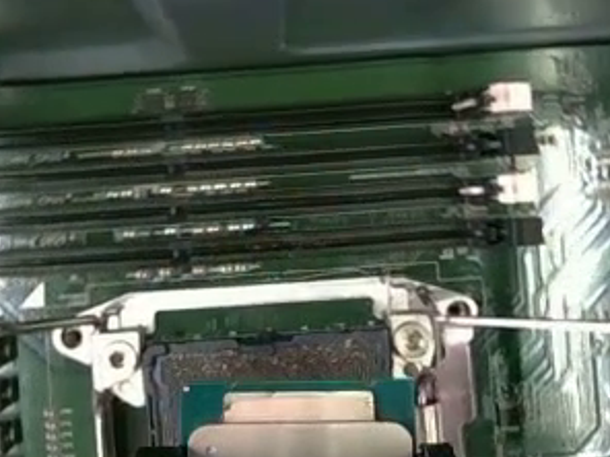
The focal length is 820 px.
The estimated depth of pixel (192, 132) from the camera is 19.8 cm.
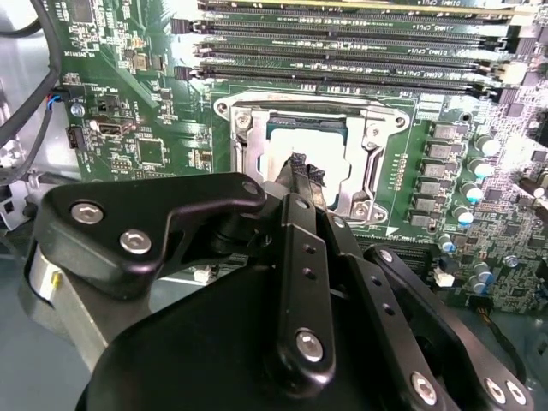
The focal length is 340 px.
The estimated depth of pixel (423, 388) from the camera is 6.4 cm.
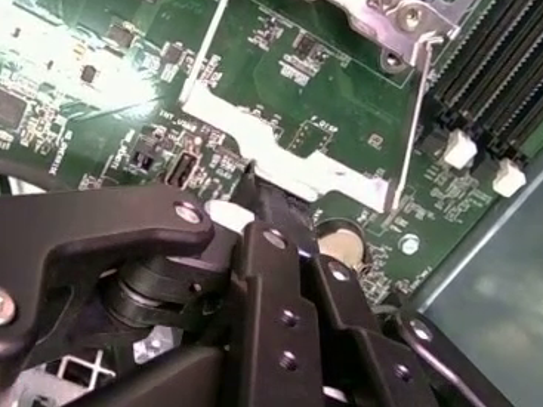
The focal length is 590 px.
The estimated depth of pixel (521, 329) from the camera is 19.9 cm.
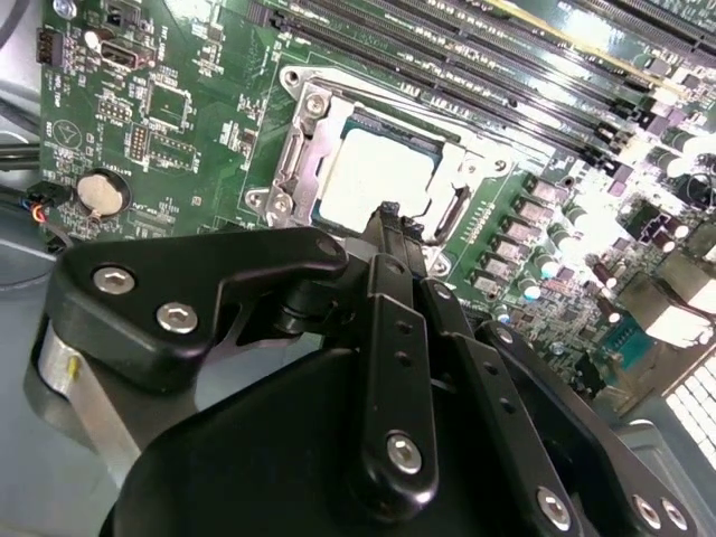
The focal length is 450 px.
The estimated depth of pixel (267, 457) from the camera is 6.1 cm.
